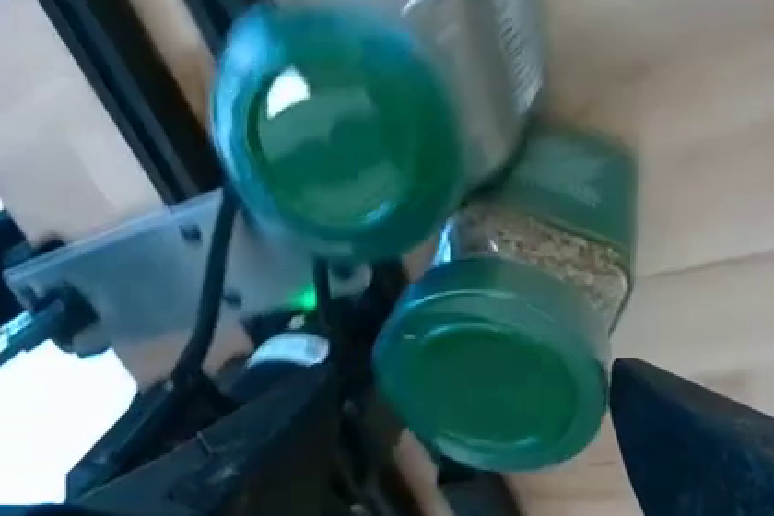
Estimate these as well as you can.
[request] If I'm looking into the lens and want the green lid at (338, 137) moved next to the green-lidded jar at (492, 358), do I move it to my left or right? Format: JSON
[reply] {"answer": "left"}
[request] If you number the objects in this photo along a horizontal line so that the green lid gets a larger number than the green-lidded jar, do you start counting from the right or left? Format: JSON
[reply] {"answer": "right"}
